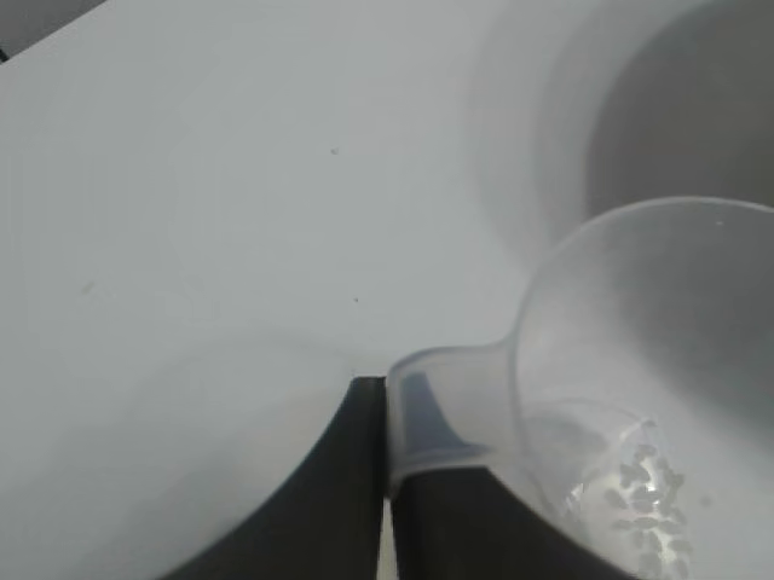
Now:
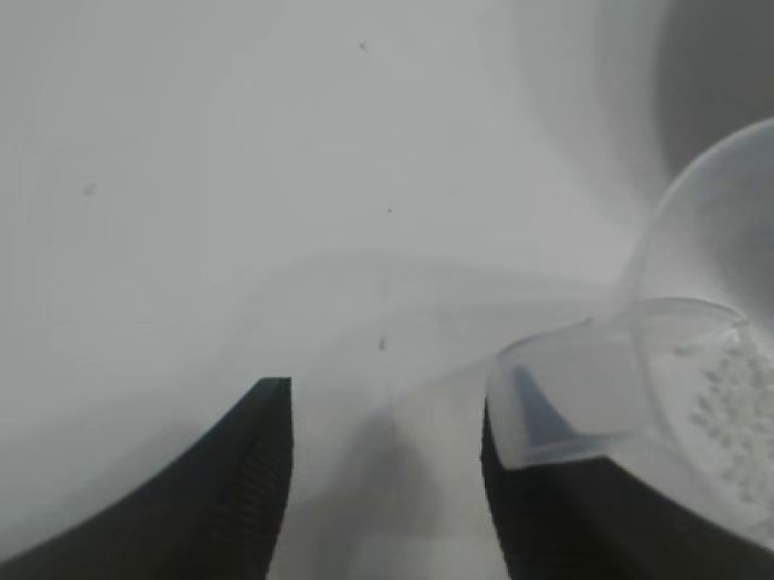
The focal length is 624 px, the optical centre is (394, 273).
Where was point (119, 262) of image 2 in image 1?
[121, 358]
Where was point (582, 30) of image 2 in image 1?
[530, 142]
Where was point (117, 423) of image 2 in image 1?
[119, 509]
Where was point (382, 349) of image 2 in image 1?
hidden
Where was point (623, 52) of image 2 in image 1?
[566, 161]
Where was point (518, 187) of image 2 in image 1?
[477, 283]
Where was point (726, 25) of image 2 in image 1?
[653, 137]
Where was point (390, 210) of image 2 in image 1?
[365, 305]
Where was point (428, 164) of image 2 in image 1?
[399, 263]
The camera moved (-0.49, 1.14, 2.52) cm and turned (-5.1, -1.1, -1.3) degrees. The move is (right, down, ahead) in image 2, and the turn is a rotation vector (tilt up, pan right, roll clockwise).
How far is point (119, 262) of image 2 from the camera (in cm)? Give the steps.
Same point in image 1: (121, 358)
Lens distortion: small
Without the rotation = (121, 358) rotated by (5.1, 1.1, 1.3) degrees = (136, 296)
Parallax in y = 296 − 262 = 34 px
Pixels from centre = 296 − 273 = 23 px
Depth = (focal length × move down − pixels from centre × move ahead) / parallax = (624 × 1.14 − 23 × 2.52) / 34 = (711.36 − 57.96) / 34 = 653.4 / 34 = 19.2 cm
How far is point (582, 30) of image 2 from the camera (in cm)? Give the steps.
Same point in image 1: (530, 142)
Lens distortion: small
Without the rotation = (530, 142) rotated by (5.1, 1.1, 1.3) degrees = (550, 85)
Parallax in y = 85 − 30 = 55 px
Pixels from centre = 85 − 273 = -188 px
Depth = (focal length × move down − pixels from centre × move ahead) / parallax = (624 × 1.14 − (-188) × 2.52) / 55 = (711.36 − (-473.76)) / 55 = 1185.12 / 55 = 21.5 cm
